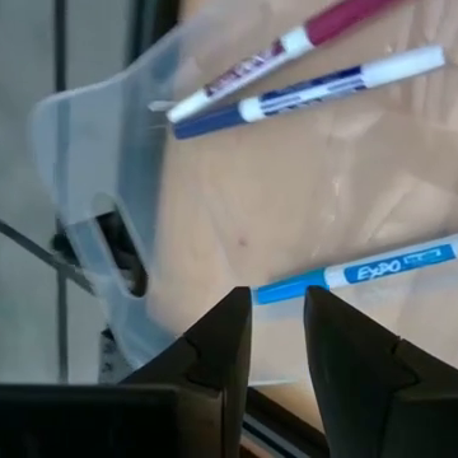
### Give me the range from the camera to the blue marker at (403,65). (in cm)
Measured from the camera, the blue marker at (403,65) is 16.3 centimetres away.

### From the fingertips, how far forward (along the gripper axis) is the red marker at (332,23) (cm)?
The remaining forward travel before the fingers are even with the red marker at (332,23) is 9.3 centimetres.

### How far to the left or right of where the gripper is pointing is the blue marker at (403,65) (cm)?
I need to move sideways to line up with the blue marker at (403,65), and the move is 5.4 centimetres right.

### Should the hand be moved left or right to match up with the red marker at (332,23)?
Horizontally, the red marker at (332,23) is offset from the gripper to the right.

